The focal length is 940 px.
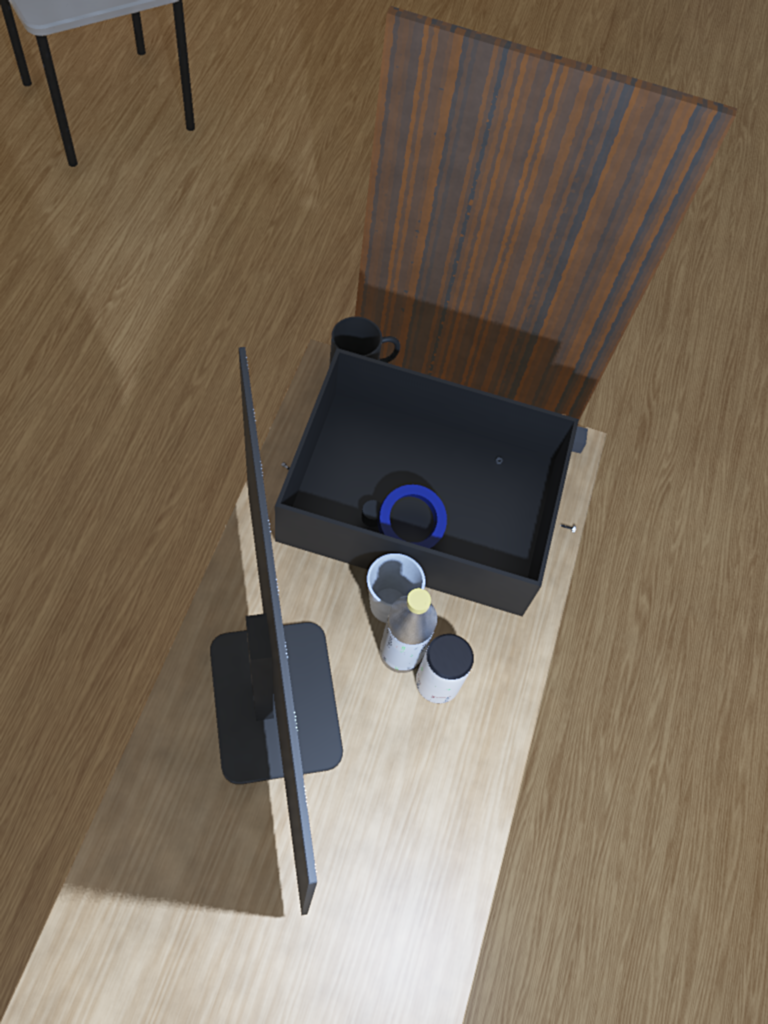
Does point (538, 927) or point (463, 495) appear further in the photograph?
point (538, 927)

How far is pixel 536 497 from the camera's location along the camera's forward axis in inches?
60.77

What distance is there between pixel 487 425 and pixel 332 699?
0.521m

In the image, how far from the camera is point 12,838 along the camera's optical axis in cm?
194.3

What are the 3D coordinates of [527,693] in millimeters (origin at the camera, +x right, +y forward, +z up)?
(212, 1392, -269)

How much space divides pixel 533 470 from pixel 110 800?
2.707ft

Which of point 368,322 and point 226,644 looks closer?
point 226,644

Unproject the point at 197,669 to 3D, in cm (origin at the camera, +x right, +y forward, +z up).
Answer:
(-27.0, 136.0, -22.8)

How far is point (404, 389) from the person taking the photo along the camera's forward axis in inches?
60.31

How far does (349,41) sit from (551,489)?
2.321 metres

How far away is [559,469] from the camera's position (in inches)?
58.42

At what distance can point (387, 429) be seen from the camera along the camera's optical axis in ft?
5.171

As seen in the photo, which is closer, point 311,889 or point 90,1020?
point 311,889

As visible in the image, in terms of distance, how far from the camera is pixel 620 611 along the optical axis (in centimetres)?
231.1

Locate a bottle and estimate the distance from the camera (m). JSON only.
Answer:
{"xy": [408, 631], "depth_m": 1.250}

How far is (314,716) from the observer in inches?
52.57

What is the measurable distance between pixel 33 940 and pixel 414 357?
146.5 centimetres

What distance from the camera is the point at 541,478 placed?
5.122ft
